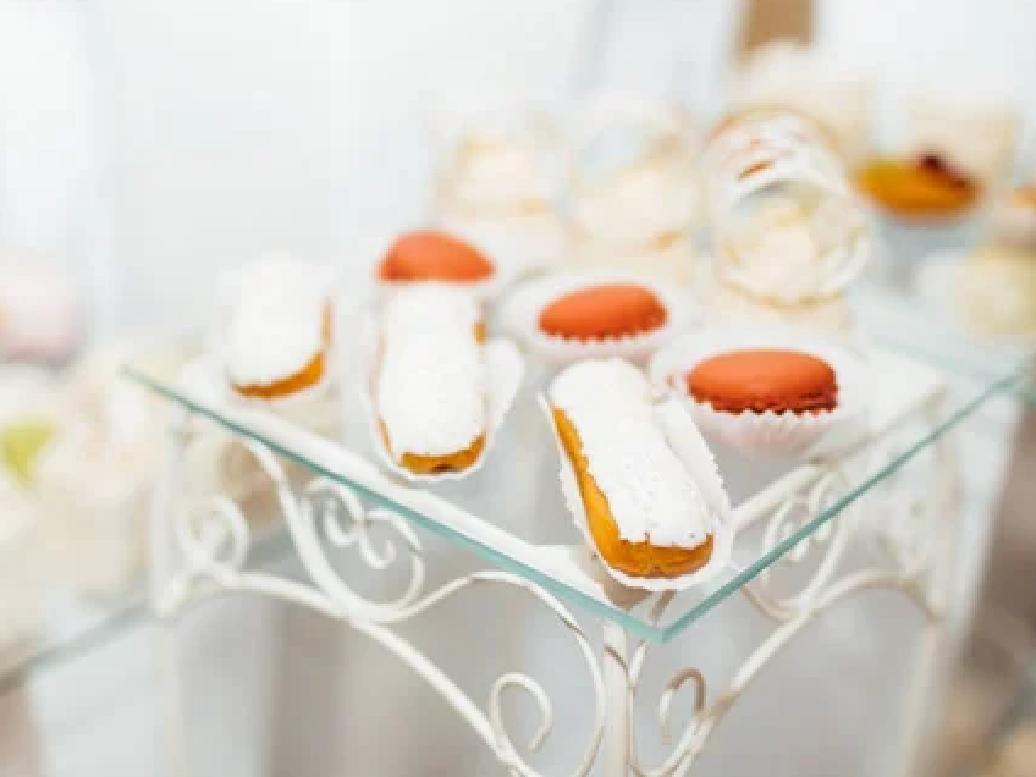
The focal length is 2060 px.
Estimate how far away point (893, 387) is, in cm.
68.2
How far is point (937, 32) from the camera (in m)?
1.019
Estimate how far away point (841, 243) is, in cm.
69.0
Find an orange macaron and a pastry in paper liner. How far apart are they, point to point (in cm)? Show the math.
Orange macaron: at (766, 382), depth ~ 63.2 cm
Pastry in paper liner: at (766, 423), depth ~ 63.1 cm
Gap in the image plane ~ 1.3 cm
Depth gap = 63.2 - 63.1 = 0.1 cm
Distance = sqrt(gap in the image plane**2 + depth gap**2) = sqrt(1.3**2 + 0.1**2) = 1.3 cm
